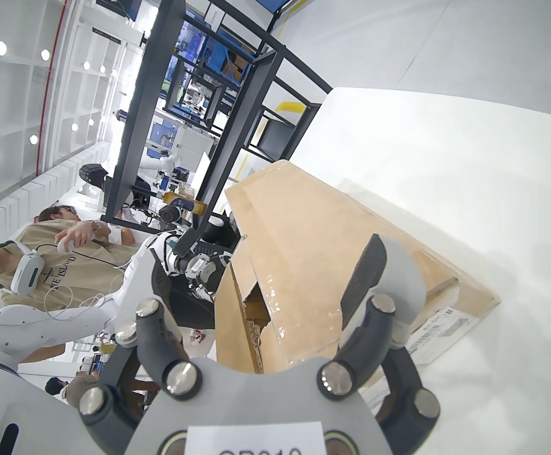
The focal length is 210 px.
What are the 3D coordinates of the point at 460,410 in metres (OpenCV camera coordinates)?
(0.209, 0.199, 0.200)

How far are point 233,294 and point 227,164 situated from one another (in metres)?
0.48

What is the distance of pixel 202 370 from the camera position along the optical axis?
6.0 cm

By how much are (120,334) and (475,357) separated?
0.33 meters

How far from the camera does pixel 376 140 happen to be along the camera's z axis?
16.13 inches

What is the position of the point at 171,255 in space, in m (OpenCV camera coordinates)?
(-0.251, 0.076, 0.532)

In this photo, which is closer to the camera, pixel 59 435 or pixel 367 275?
pixel 367 275

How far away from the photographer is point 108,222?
0.72m

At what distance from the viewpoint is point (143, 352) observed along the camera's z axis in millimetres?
66

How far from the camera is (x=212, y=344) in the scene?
133.5cm

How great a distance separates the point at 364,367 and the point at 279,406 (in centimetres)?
2.7

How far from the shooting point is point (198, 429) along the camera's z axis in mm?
48

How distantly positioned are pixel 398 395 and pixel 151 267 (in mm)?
110

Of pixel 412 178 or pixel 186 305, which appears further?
pixel 186 305

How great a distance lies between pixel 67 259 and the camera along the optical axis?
0.73m

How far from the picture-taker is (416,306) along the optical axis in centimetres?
7.6

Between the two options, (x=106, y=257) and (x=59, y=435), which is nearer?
(x=59, y=435)

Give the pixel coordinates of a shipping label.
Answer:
[443,327]
